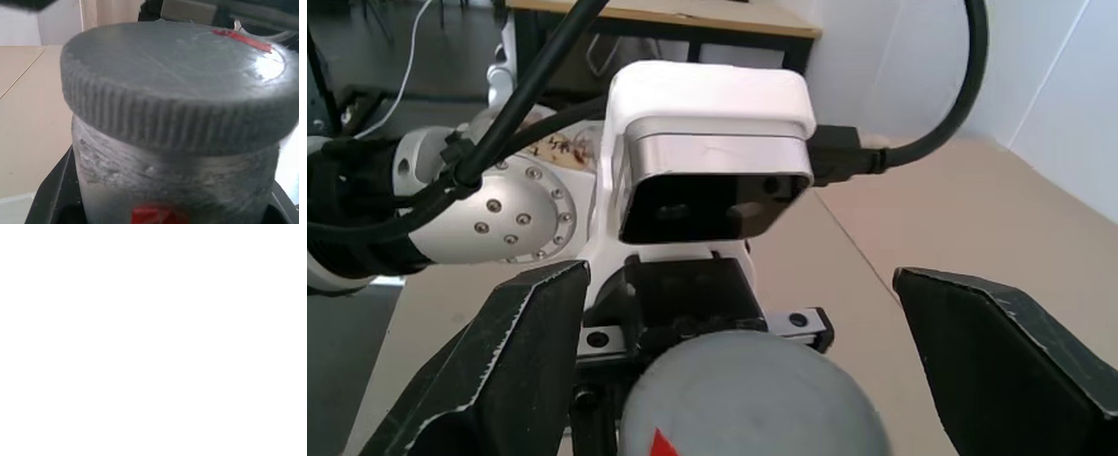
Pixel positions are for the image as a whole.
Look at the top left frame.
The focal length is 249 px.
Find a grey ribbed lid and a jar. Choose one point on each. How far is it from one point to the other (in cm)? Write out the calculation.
Grey ribbed lid: at (185, 80), depth ≈ 5.2 cm
Jar: at (175, 185), depth ≈ 5.6 cm
Difference across the image ≈ 2.3 cm
Depth difference = 5.6 − 5.2 = 0.4 cm
Straight-line distance = √(difference across the image² + depth difference²) = √(2.3² + 0.4²) = 2.3 cm
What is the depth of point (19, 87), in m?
0.478
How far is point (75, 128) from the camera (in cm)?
6.4
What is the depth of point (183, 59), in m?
0.060
